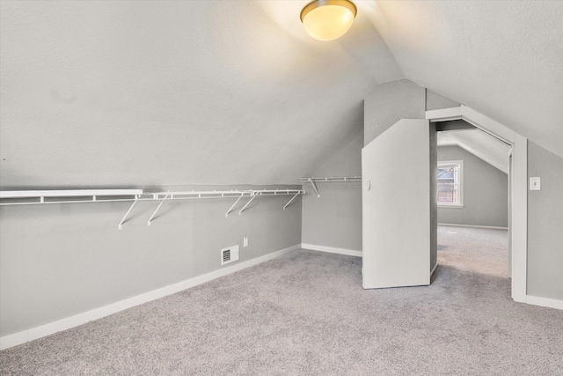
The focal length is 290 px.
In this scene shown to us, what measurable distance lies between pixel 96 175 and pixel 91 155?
0.23 metres

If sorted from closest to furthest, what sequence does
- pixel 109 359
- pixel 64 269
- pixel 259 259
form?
1. pixel 109 359
2. pixel 64 269
3. pixel 259 259

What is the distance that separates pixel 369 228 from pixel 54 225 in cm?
270

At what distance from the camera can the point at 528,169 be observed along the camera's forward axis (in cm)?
260

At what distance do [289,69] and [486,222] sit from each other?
6.91m

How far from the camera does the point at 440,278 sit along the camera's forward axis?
3.26 m

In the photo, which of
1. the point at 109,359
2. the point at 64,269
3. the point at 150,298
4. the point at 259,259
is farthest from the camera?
the point at 259,259

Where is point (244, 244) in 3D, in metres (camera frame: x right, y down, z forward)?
(-0.46, 0.69, 3.60)

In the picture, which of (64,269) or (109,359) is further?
(64,269)

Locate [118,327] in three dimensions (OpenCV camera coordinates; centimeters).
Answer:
(-118, 100, 211)

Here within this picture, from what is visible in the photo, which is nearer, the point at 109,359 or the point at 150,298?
the point at 109,359

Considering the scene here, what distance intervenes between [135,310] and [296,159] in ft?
7.82

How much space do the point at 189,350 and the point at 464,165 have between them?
757 cm

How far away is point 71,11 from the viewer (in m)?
1.23

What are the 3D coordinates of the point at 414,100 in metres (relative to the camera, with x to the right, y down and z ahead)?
(1.43, -0.93, 3.14)

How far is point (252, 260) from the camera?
3727mm

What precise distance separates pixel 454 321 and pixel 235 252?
2247 millimetres

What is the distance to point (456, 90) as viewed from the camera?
248cm

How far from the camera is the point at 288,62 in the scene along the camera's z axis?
2195 mm

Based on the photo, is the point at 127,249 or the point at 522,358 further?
the point at 127,249

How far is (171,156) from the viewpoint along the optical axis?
7.76 ft

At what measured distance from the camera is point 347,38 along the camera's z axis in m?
2.25

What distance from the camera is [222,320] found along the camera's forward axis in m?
2.24
